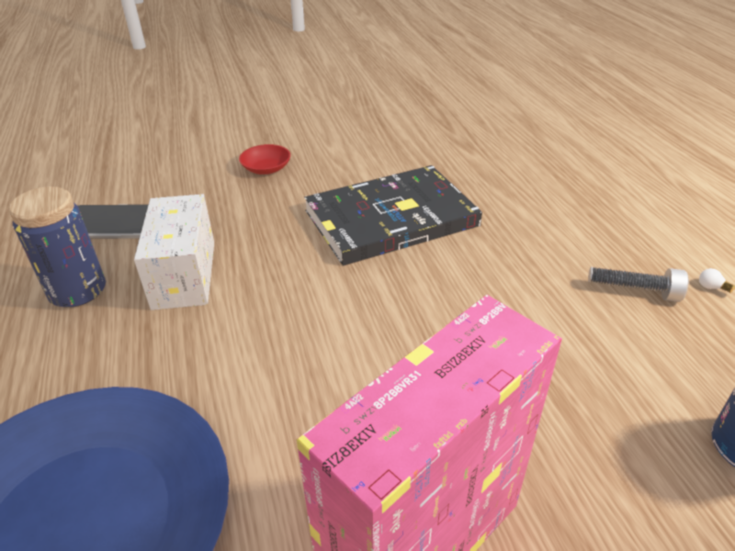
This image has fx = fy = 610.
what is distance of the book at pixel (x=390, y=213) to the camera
~83.0 centimeters.
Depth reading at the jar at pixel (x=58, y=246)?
~66.8 centimeters.
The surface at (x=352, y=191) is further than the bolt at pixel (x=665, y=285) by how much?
~16.7 centimeters.
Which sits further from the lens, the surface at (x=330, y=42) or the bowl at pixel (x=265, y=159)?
The surface at (x=330, y=42).
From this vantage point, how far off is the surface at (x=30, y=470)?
~55.2 centimeters.
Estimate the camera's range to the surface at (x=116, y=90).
~122.6 centimeters.
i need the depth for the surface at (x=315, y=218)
~84.7 centimeters.
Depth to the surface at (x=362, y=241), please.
~78.0 centimeters.
